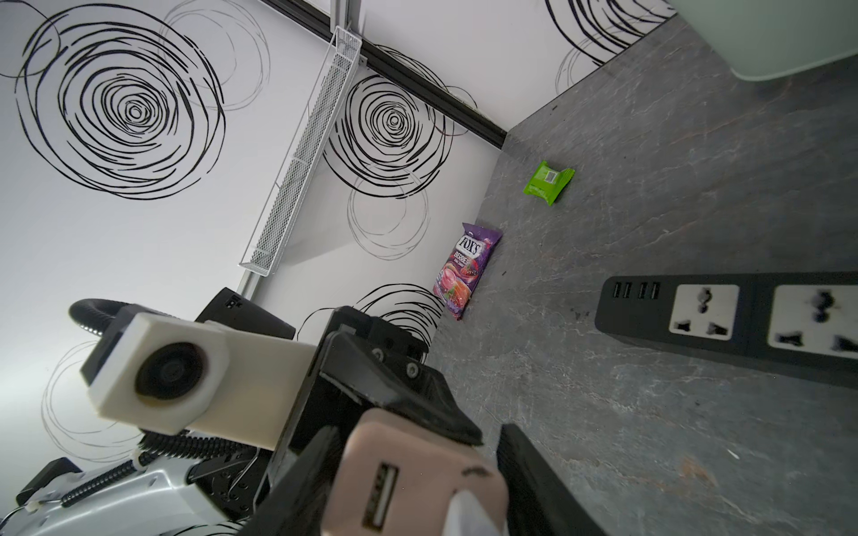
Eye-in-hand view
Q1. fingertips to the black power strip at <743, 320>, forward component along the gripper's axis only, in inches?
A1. 3.3 in.

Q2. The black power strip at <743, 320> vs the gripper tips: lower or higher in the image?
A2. Higher.

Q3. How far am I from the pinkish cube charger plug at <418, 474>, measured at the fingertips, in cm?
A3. 2.7 cm.

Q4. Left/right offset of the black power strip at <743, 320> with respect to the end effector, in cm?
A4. 19.0 cm to the right.

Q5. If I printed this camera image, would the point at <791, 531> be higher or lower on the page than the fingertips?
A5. Lower.

